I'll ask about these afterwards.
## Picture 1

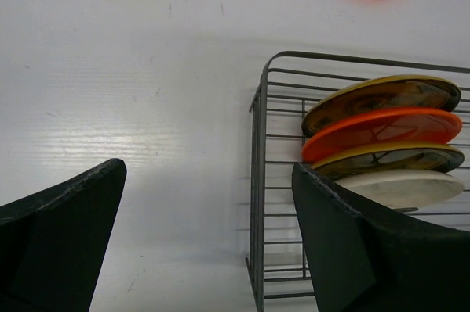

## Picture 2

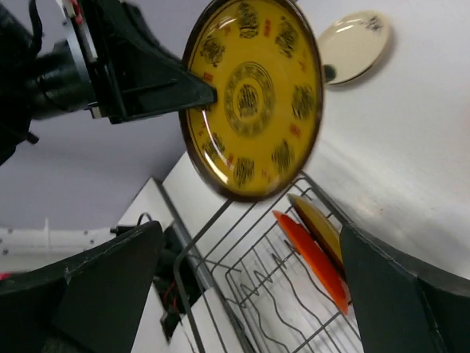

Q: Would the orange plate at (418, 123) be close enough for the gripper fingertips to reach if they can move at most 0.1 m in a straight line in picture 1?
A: No.
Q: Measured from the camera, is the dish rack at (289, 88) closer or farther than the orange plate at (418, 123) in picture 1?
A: farther
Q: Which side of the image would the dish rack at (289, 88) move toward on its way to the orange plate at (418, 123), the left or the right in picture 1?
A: right
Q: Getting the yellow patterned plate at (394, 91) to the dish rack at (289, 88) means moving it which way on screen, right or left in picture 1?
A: left
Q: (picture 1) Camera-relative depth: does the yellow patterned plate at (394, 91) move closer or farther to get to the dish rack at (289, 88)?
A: farther
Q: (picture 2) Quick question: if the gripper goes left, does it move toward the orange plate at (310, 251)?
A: No.
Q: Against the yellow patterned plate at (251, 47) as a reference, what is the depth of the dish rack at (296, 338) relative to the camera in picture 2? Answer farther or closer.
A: farther
